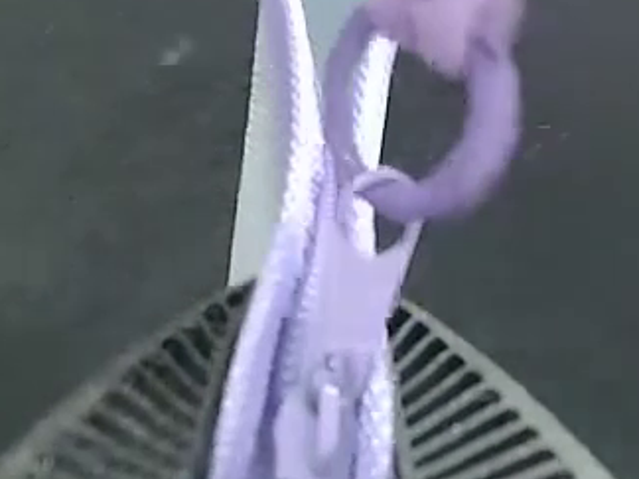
* **the surface at column 393, row 105 depth (from camera):** 404 millimeters
* **the surface at column 515, row 290 camera depth:** 367 millimeters
* **camera depth of the surface at column 578, row 192:** 397 millimeters
